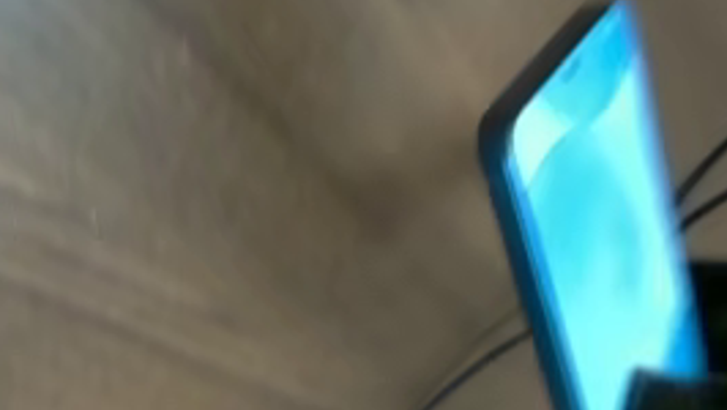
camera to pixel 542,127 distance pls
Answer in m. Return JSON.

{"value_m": 0.210}

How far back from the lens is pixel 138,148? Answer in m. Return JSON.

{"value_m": 0.361}

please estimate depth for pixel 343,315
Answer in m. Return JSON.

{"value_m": 0.469}

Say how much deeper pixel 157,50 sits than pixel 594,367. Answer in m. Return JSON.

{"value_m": 0.108}

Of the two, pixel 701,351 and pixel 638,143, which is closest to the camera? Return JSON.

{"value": "pixel 638,143"}

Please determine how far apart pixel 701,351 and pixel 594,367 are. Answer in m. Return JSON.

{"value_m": 0.117}

